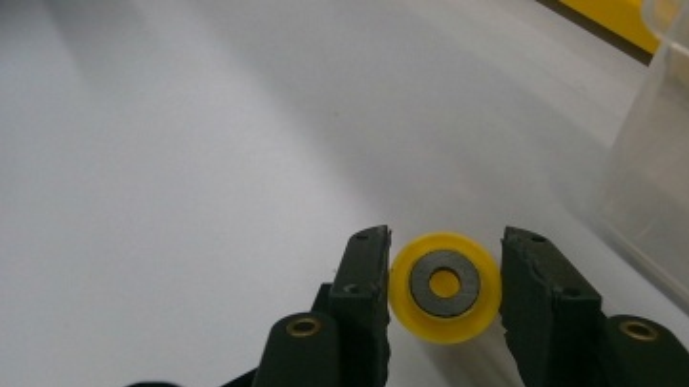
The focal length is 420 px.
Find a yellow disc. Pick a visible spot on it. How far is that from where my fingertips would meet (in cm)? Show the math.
Where the fingertips would meet: pixel (436, 252), depth ~ 11.2 cm
Yellow disc: pixel (439, 328), depth ~ 8.6 cm
Forward = object depth - fingertip depth = 8.6 - 11.2 = -2.6 cm
Right of the fingertips ~ -0.1 cm
Down from the fingertips ~ 1.4 cm
Distance = sqrt(forward**2 + right**2 + down**2) = sqrt((-2.6)**2 + (-0.1)**2 + 1.4**2) = 3.0 cm
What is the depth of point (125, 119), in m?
0.195
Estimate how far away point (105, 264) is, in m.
0.158
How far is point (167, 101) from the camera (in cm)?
19.8
